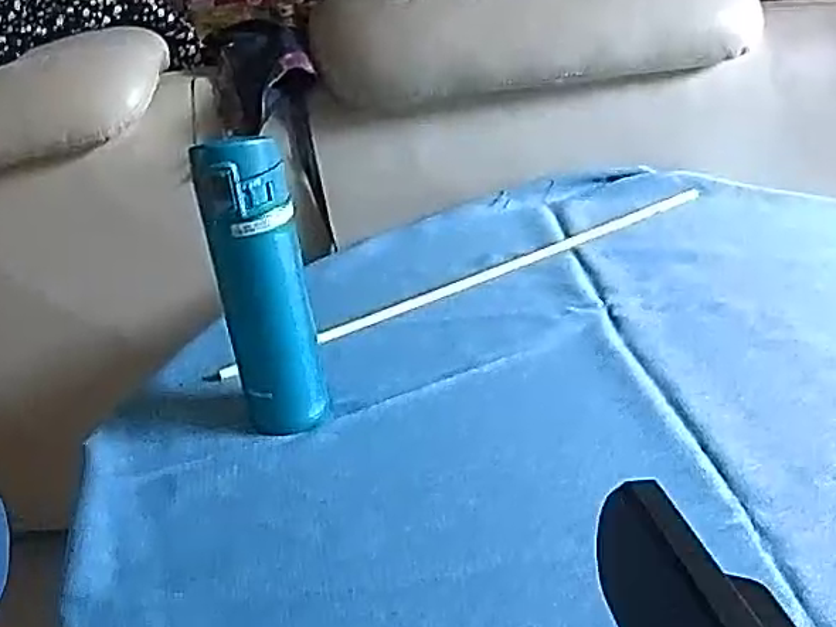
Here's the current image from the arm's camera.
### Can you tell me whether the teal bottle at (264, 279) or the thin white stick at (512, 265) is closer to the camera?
the teal bottle

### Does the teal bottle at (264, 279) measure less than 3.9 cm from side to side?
no

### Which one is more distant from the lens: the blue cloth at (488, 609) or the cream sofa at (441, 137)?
the cream sofa

